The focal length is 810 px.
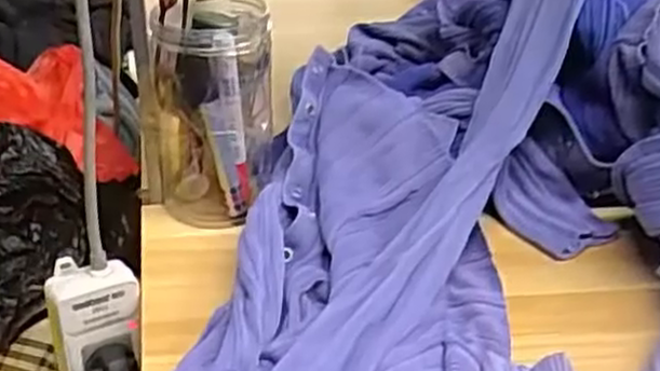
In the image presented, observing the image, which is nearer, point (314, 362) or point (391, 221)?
point (314, 362)

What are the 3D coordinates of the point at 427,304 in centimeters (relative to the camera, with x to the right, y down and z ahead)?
(5.6, 7.3, 50.7)

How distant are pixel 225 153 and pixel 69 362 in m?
0.185

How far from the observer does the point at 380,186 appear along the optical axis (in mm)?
596

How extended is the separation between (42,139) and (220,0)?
275 millimetres

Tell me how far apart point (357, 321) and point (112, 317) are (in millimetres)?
169

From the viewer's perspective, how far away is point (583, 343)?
0.524 m

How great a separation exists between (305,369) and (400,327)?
0.076m

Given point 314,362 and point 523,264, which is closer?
point 314,362

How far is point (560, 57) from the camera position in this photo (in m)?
0.597

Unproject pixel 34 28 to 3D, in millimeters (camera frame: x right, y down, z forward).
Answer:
(-426, -228, 1114)

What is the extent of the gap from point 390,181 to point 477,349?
152 mm

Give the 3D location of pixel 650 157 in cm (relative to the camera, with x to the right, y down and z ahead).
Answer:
(19.7, -1.7, 55.6)

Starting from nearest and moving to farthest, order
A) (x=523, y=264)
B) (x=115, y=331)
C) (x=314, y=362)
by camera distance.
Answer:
(x=314, y=362), (x=115, y=331), (x=523, y=264)

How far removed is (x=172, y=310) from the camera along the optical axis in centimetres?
52.0

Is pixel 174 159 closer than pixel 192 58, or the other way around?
pixel 192 58

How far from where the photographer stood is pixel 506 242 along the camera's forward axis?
606 millimetres

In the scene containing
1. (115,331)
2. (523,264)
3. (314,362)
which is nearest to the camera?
(314,362)

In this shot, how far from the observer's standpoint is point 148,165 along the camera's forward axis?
61.5cm

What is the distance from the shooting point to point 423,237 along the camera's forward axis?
0.536 metres

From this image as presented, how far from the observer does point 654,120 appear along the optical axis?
1.964ft

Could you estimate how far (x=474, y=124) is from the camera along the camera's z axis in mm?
616

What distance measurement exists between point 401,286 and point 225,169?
15.6 cm
